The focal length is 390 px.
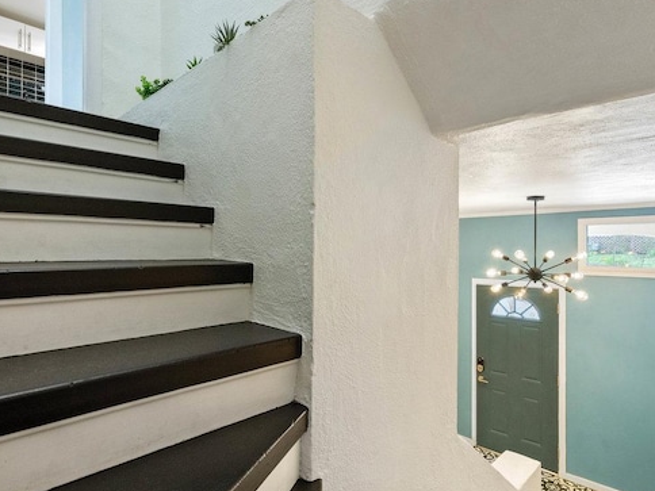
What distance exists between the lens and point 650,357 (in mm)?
3796

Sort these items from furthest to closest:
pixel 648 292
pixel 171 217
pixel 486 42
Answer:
pixel 648 292
pixel 171 217
pixel 486 42

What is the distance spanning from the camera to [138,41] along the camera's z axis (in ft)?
10.0

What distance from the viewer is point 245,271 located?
1172mm

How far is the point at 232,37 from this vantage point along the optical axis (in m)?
1.35

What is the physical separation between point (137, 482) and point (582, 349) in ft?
15.7

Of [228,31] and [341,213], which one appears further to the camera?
[228,31]

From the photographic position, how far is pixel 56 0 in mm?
3429

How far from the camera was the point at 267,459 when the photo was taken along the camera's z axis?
0.78 m

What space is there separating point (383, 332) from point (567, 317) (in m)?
4.15

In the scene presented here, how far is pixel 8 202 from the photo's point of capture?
1034mm

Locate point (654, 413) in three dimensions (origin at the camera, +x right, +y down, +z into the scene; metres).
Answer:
(3.19, 1.64, 3.77)

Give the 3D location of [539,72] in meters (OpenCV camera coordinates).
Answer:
(0.57, -0.47, 1.05)

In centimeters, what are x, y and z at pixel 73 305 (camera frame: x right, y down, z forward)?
(-58, 14, 90)

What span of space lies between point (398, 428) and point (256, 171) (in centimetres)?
91

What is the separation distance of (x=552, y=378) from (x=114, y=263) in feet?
16.0

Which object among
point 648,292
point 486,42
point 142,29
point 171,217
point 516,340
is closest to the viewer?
point 486,42

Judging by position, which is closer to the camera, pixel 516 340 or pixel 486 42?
pixel 486 42

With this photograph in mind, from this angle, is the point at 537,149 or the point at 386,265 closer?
the point at 386,265

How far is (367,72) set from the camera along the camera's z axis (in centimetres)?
113

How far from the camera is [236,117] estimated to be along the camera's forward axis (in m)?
1.29

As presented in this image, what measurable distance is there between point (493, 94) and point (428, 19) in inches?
11.1

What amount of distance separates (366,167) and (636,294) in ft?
13.7
